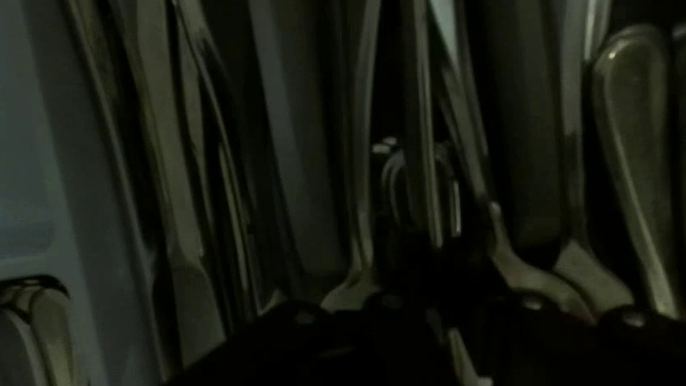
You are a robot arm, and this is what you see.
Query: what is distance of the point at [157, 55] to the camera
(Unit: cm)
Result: 17.4 cm
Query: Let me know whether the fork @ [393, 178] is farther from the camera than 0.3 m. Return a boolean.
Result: false
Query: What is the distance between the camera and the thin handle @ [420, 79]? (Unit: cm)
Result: 16.8 cm
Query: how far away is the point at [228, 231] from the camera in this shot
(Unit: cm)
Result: 18.2 cm
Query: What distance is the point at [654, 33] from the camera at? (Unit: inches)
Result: 6.5 in
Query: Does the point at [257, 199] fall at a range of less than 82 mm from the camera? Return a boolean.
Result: false
